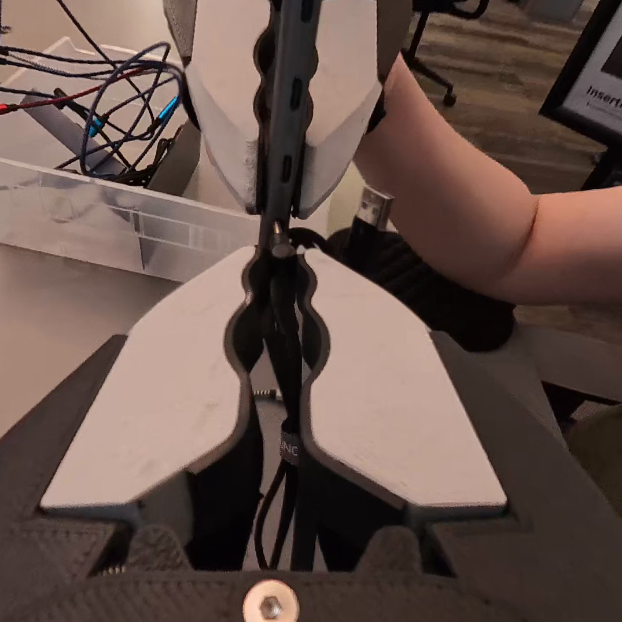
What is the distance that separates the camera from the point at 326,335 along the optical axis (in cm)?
9.5

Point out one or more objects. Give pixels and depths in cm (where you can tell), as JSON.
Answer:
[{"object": "black usb-c cable", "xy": [286, 337]}, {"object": "hub", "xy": [292, 85], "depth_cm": 11.6}]

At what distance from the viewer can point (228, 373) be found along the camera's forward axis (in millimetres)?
85

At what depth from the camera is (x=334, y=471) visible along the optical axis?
0.07 meters

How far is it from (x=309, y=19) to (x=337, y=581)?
112mm

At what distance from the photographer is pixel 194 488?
68 mm

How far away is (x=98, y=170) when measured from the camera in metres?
0.40

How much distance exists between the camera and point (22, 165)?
0.31m

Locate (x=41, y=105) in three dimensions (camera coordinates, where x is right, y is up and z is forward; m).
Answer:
(-0.222, 0.169, 0.359)

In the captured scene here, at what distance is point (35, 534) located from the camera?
6.0 centimetres

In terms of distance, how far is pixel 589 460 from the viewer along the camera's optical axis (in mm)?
451

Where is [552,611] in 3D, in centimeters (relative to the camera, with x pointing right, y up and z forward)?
(2.7, -3.4, 5.7)
